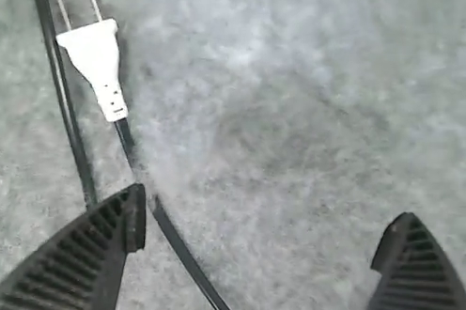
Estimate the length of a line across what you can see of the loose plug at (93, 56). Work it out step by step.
Real size ≈ 1.9 cm
Endpoints: (70, 59), (119, 53)
Apparent size = √((119 - 70)² + (59 - 53)²) = 49 px
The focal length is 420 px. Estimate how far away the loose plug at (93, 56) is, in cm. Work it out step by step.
Distance = focal length · real size / apparent size = 420 · 1.9 / 49 = 16.3 cm
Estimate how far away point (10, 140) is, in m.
0.176
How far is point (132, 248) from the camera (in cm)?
11.2
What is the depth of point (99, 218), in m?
0.109
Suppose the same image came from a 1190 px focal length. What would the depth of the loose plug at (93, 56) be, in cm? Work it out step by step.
Distance = focal length · real size / apparent size = 1190 · 1.9 / 49 = 46.1 cm
